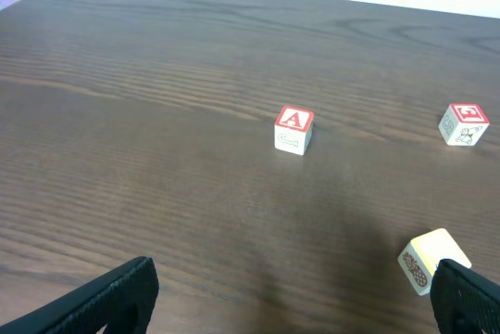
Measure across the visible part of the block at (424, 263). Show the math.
Real span ≈ 4.1 cm
Edge pixels: (405, 275), (456, 244)
Span in pixels = √((456 - 405)² + (275 - 244)²) = 60 px
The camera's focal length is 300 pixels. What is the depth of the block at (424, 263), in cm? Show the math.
Distance = focal length · real span / span in pixels = 300 · 4.1 / 60 = 20.5 cm
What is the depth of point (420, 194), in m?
0.27
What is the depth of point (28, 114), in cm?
31.1
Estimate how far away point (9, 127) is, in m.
0.30
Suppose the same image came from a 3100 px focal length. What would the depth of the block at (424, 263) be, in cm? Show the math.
Distance = focal length · real span / span in pixels = 3100 · 4.1 / 60 = 211.8 cm
